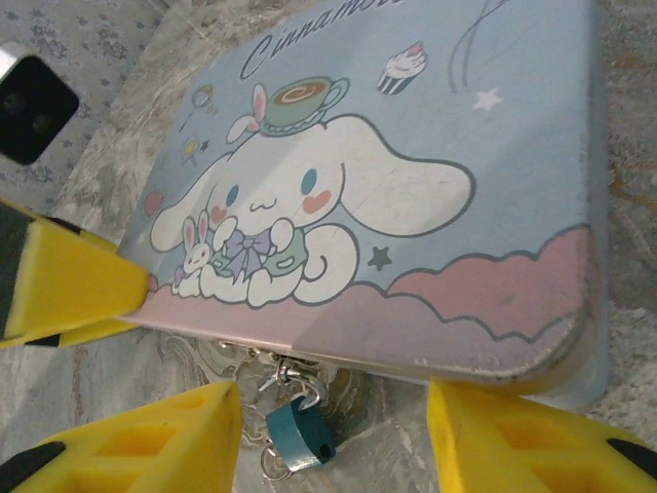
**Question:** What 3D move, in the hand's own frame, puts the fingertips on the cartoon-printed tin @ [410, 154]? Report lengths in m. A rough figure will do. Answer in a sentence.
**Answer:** It's 0.02 metres to the right, 0.05 metres up and 0.02 metres forward in the gripper's frame.

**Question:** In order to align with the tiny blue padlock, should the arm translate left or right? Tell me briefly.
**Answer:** Going by the photo, left.

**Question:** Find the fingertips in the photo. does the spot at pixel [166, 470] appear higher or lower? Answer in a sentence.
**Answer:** The spot at pixel [166, 470] is lower in the photo.

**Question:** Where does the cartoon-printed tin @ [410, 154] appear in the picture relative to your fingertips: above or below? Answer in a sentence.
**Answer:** In the picture, the cartoon-printed tin @ [410, 154] is above the fingertips.

